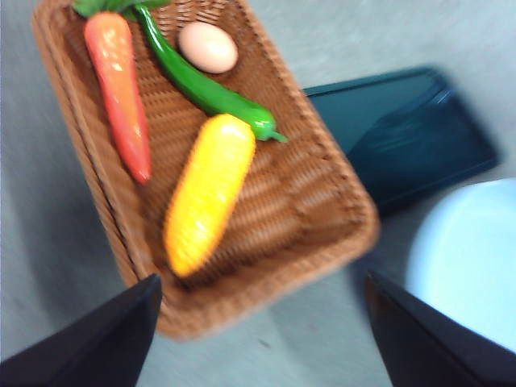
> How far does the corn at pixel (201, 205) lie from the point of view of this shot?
That's 27.5 cm.
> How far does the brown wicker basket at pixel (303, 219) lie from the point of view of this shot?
That's 33.9 cm.
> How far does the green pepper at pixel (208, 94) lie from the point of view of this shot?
That's 34.2 cm.
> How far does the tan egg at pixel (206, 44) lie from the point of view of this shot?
That's 35.4 cm.
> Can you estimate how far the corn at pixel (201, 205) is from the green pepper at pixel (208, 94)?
Around 12.2 cm, point to point.
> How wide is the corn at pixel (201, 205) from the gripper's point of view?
Just about 4.8 cm.
